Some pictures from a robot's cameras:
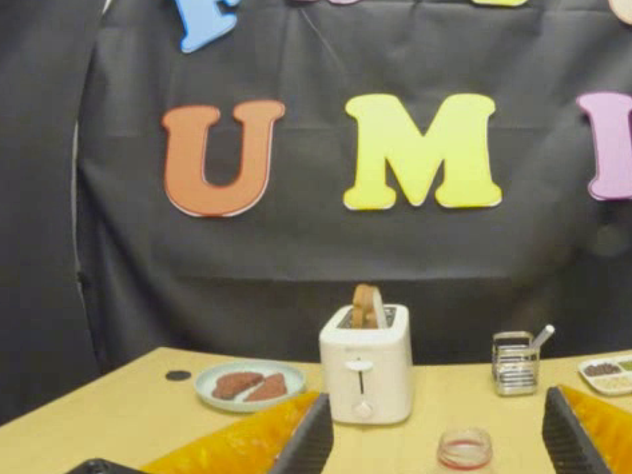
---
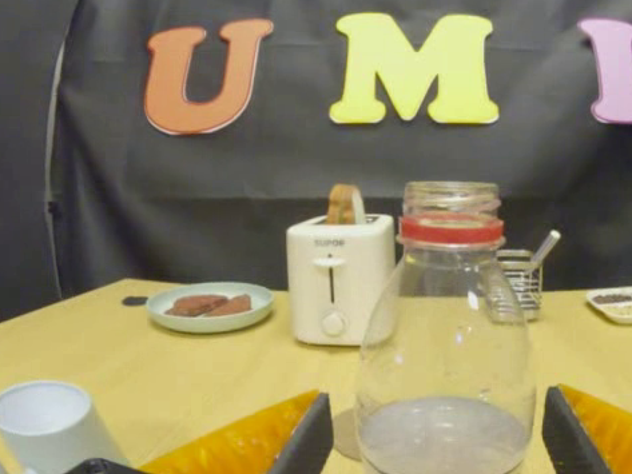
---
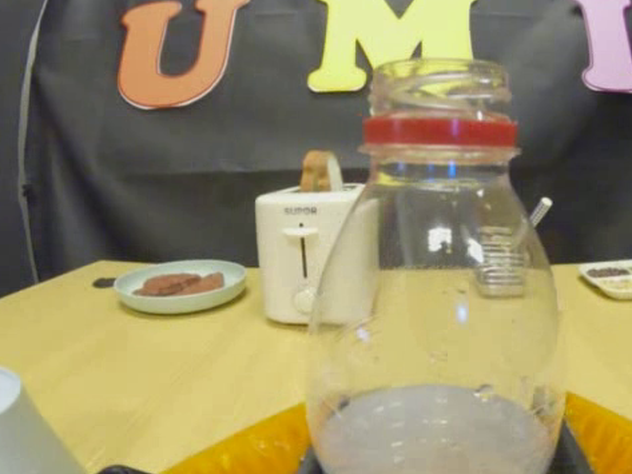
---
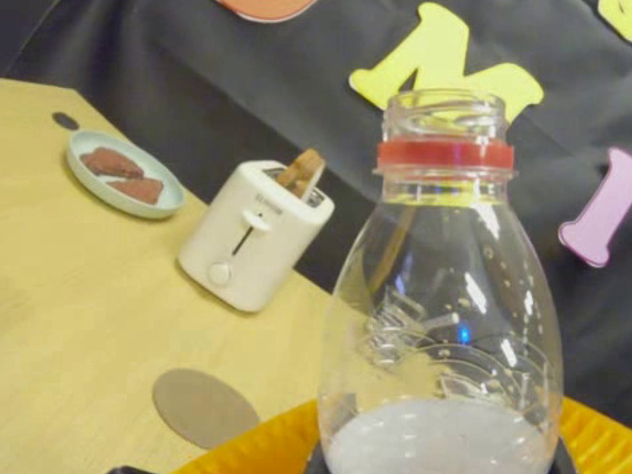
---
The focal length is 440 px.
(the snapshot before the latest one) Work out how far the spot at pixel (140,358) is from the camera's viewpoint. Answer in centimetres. It's 38.8 centimetres away.
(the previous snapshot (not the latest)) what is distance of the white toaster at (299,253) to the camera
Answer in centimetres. 43.3 centimetres.
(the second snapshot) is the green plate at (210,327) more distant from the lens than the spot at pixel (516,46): No
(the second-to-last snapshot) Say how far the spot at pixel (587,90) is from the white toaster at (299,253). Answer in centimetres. My estimate is 65.7 centimetres.
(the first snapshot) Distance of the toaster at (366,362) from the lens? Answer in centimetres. The depth is 54.1 centimetres.
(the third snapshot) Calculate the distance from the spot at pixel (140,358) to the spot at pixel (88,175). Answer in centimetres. Best guess: 65.2 centimetres.
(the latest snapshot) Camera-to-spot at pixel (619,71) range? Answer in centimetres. Approximately 75.0 centimetres.
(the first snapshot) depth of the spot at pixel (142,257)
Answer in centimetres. Looks like 101.2 centimetres.
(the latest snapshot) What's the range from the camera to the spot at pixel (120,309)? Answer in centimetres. Maybe 37.2 centimetres.
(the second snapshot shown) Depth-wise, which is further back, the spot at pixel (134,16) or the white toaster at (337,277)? The spot at pixel (134,16) is more distant.
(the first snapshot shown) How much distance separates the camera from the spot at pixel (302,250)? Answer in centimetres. Approximately 92.8 centimetres.
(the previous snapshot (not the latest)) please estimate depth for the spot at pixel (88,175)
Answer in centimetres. Roughly 87.2 centimetres.
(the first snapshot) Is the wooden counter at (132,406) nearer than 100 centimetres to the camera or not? Yes
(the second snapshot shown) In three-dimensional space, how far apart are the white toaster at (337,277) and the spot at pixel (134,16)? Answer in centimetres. 98.9 centimetres or so.
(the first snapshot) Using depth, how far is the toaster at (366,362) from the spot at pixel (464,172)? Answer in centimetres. Looks like 52.8 centimetres.
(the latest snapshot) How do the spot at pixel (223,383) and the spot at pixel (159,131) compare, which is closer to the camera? The spot at pixel (223,383), I think.
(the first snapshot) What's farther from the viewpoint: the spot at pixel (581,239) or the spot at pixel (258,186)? The spot at pixel (258,186) lies farther out.
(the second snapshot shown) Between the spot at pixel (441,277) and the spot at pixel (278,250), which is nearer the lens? The spot at pixel (441,277), it seems.
